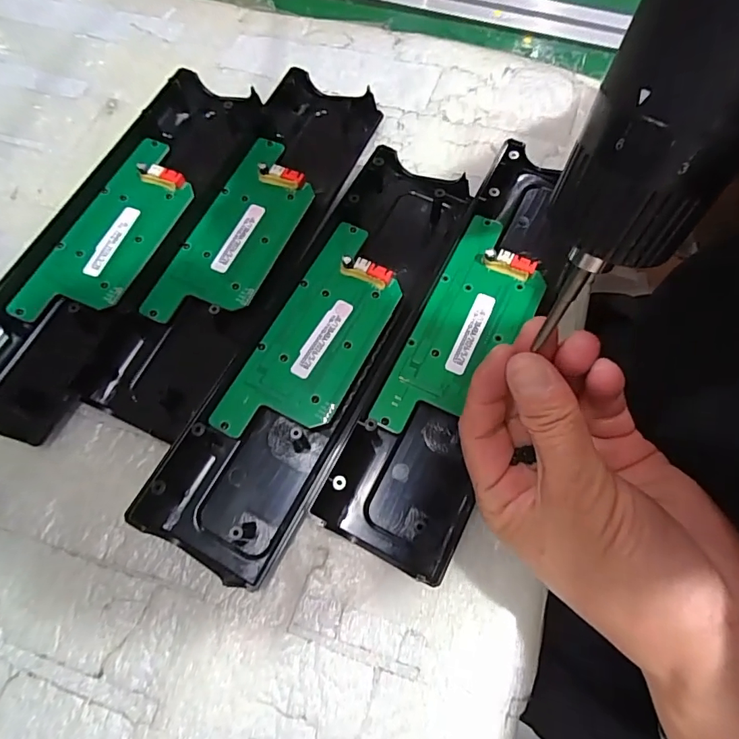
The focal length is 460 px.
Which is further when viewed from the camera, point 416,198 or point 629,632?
point 416,198

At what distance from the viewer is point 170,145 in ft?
0.990

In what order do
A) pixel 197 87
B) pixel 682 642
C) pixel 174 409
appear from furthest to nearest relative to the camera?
pixel 197 87
pixel 174 409
pixel 682 642

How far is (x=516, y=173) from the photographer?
286 millimetres

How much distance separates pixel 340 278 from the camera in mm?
259

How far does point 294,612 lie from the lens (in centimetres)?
21.1

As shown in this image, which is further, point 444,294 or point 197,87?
point 197,87

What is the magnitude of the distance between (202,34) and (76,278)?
0.731 ft

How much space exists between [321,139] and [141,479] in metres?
0.237

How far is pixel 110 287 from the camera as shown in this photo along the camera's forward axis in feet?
0.851

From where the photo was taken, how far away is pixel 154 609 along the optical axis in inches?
8.35

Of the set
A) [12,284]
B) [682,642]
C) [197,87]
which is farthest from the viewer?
[197,87]

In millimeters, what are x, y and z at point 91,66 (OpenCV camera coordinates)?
(-203, -221, 335)

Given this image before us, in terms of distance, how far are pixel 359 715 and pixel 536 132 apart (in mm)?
346

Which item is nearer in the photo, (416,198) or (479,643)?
(479,643)

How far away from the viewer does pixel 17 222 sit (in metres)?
0.291

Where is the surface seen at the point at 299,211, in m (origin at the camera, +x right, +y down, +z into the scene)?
(-0.042, -0.095, 0.277)

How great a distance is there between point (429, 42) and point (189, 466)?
0.339 meters

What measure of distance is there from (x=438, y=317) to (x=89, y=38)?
34.7 cm

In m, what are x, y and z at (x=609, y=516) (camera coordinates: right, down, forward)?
(0.075, 0.046, 0.143)

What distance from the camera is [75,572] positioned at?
0.710 ft

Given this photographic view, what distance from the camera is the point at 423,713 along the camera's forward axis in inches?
7.62

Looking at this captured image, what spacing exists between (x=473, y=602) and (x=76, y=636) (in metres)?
0.180
